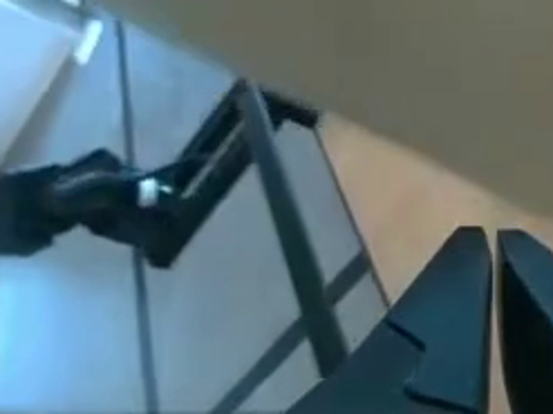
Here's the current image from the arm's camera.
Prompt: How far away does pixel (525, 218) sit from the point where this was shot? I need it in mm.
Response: 188

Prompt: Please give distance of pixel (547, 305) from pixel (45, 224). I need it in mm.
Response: 613

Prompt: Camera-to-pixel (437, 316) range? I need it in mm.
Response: 75

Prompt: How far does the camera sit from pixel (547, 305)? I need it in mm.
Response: 75

